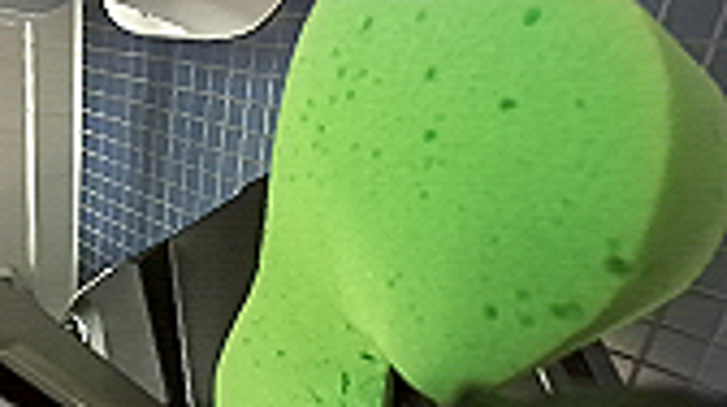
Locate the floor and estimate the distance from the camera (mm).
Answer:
(162, 140), 877 mm

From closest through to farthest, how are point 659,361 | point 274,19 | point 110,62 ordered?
1. point 659,361
2. point 274,19
3. point 110,62

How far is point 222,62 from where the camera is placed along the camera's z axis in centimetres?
75.2

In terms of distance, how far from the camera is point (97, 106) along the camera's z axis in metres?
0.99

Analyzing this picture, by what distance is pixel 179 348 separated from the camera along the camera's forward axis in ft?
1.56

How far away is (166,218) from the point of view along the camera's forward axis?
35.70 inches

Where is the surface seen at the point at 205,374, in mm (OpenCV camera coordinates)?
(-178, 203, 455)

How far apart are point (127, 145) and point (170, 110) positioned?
0.19 meters

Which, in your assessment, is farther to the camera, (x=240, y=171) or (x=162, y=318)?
(x=240, y=171)

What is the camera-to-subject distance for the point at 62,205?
108.2cm

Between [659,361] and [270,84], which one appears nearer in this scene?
[659,361]

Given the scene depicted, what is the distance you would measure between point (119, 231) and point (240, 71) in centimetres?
59.9

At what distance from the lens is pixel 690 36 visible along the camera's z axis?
1.325ft

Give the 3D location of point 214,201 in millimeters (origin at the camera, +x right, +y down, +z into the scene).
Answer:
(-300, -12, 814)

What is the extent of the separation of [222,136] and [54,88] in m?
0.59

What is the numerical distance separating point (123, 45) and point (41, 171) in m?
0.43

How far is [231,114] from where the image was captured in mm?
758

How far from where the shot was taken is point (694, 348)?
439 mm

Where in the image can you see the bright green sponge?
(465, 197)
